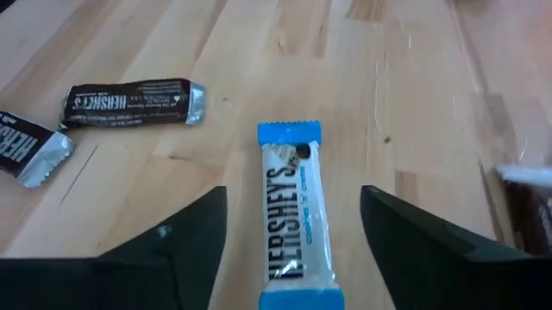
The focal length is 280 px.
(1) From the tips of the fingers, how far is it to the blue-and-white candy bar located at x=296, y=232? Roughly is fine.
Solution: 19mm
